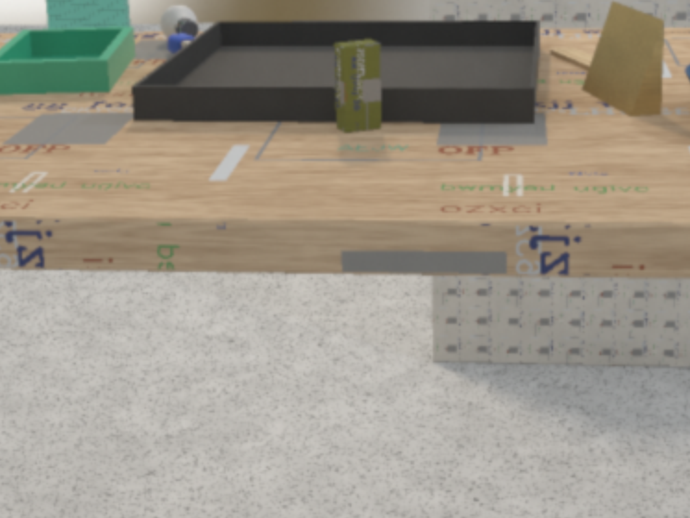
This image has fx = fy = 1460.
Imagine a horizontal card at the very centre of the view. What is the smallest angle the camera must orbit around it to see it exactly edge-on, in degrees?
19°.
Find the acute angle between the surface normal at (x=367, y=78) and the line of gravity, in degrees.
90°.
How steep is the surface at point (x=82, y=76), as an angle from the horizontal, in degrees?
90°.
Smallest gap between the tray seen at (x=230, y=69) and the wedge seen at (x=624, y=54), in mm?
31mm.
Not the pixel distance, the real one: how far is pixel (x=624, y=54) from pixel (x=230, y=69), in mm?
311mm.
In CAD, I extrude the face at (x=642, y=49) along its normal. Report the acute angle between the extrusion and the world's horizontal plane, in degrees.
19°.
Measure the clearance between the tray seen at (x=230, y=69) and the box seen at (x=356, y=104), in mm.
5mm.
